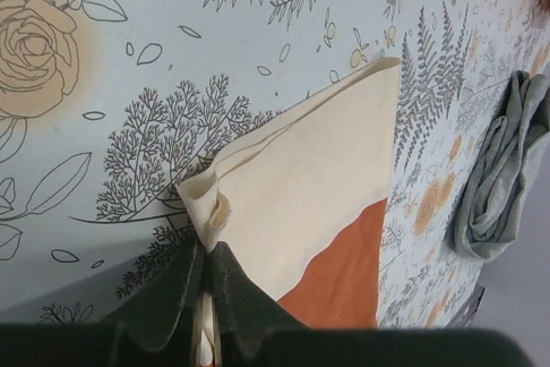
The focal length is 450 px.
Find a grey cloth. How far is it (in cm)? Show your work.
Position in the image: (505, 171)
Opposite edges: (474, 258), (539, 75)
Size in pixels = √((539 - 474)² + (258 - 75)²) = 194 px
True size ≈ 17.8 cm
Distance = focal length × true size / size in pixels = 450 × 17.8 / 194 = 41.3 cm
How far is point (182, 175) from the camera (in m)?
0.14
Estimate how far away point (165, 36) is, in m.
0.12
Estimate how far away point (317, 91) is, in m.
0.18
